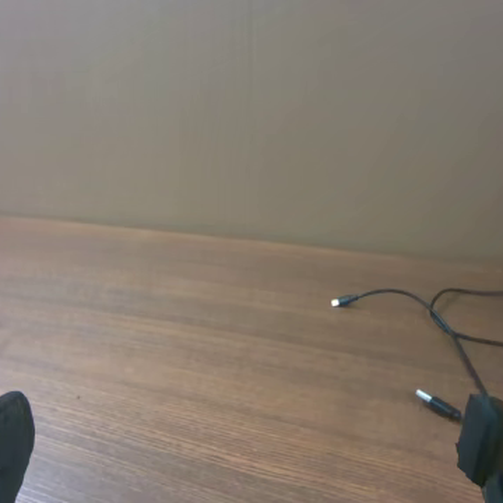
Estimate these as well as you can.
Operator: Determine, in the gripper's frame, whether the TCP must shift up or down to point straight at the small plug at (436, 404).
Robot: down
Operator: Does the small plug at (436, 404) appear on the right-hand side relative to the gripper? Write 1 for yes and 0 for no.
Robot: 1
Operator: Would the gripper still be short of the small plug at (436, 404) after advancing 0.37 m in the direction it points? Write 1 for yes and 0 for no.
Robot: 0
